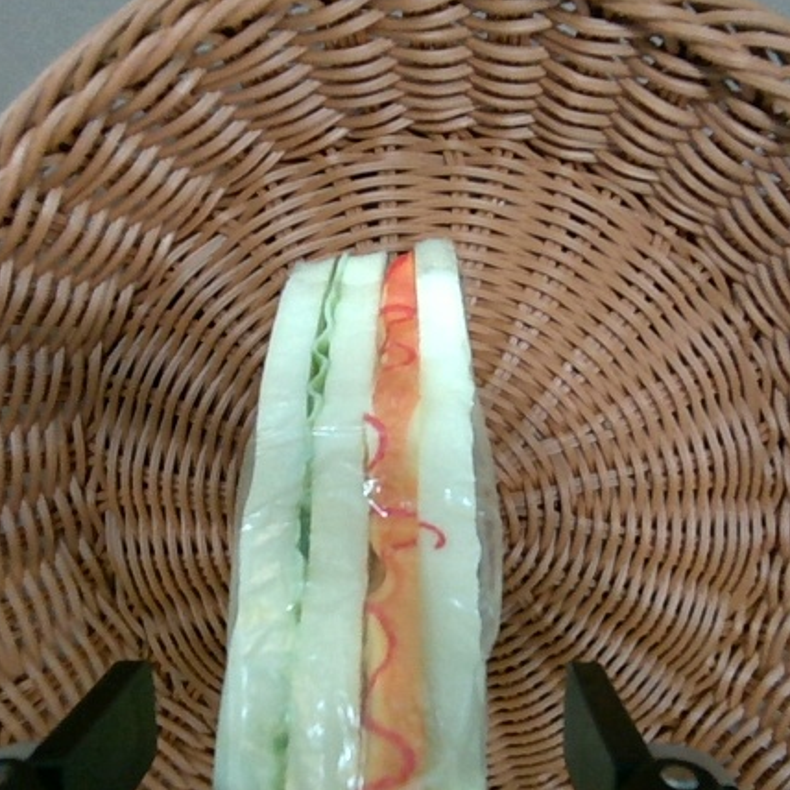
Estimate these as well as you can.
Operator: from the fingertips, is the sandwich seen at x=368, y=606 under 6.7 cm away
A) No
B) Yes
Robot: B
